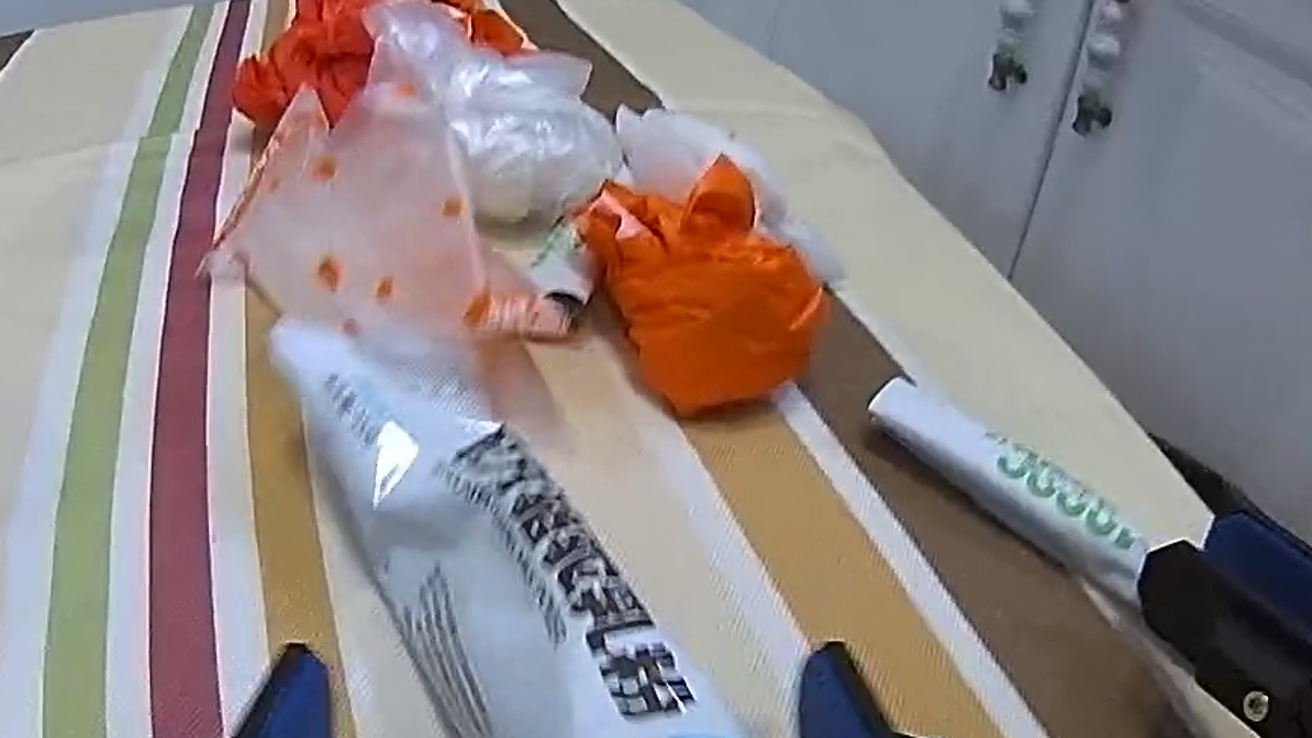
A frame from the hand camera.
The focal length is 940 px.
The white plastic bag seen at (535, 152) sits 0.237 m from the camera.
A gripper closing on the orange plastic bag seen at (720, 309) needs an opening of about 0.038 m.
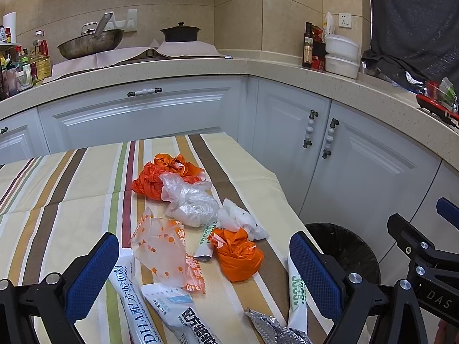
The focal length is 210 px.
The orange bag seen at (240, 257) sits 0.180 m from the camera.
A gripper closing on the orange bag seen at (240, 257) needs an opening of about 0.039 m.
